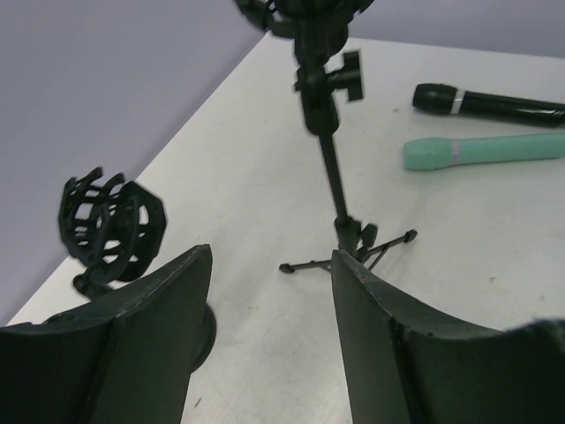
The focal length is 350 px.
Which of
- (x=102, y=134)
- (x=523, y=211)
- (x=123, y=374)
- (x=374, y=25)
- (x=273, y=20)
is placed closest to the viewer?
(x=123, y=374)

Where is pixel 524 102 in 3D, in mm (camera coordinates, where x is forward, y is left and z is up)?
(487, -347, 160)

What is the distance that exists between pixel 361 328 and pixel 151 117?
65.4 centimetres

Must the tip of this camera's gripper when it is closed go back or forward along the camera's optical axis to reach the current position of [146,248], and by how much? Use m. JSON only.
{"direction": "forward", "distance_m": 0.141}

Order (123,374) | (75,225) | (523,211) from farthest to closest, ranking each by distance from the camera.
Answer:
(523,211) → (75,225) → (123,374)

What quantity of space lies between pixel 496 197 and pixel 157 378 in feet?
1.600

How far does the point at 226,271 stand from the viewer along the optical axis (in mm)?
497

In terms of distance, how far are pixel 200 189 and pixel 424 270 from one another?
0.374 metres

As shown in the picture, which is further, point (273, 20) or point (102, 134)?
point (102, 134)

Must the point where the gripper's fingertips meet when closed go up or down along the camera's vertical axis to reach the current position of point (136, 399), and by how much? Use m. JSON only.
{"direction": "down", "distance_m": 0.025}

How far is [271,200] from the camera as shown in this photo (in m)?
0.545

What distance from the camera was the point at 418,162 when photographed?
48.3 centimetres

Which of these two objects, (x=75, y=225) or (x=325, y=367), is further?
(x=325, y=367)

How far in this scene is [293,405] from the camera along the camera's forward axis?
0.384 metres

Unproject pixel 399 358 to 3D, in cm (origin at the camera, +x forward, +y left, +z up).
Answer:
(6.3, -2.2, -2.6)

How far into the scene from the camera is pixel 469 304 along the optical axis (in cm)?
39.4

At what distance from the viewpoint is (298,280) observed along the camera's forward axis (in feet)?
1.518

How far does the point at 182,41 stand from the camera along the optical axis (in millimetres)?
654

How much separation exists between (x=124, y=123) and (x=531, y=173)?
639mm

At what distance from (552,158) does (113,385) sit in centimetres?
57.4

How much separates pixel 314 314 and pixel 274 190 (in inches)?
8.33

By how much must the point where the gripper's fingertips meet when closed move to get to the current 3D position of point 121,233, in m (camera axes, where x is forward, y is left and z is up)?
(0.134, 0.126, 0.003)

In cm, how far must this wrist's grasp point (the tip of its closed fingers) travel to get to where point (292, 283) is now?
32.1

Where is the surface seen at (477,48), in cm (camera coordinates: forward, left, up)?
(64.5, -37.0, 31.5)

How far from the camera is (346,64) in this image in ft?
0.594

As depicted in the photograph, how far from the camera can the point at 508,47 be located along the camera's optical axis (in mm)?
618

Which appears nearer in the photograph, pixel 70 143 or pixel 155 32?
pixel 70 143
